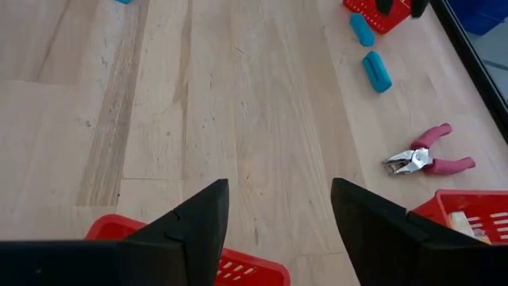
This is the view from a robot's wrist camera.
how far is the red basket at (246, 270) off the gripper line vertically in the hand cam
down by 7.1 cm
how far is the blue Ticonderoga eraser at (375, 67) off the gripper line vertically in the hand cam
up by 3.1 cm
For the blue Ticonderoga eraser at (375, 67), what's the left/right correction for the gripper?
right by 15.1 cm
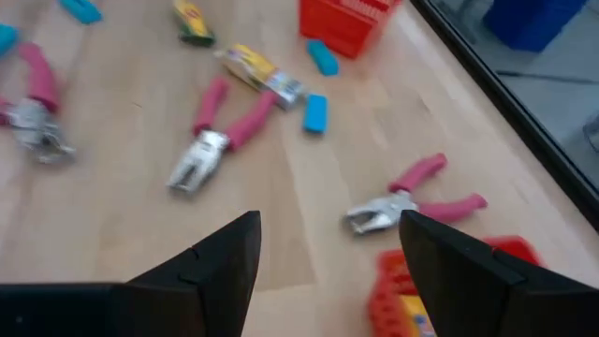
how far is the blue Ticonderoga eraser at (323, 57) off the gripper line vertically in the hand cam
up by 5.4 cm
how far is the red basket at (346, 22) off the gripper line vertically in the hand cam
up by 9.2 cm
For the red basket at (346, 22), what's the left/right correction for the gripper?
right by 4.4 cm
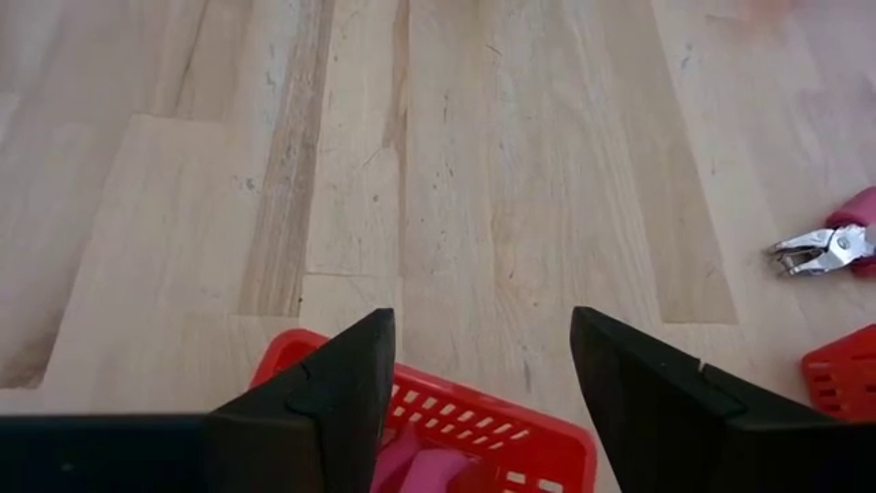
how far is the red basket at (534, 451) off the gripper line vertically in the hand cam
down by 6.8 cm
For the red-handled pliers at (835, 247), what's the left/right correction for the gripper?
right by 22.1 cm
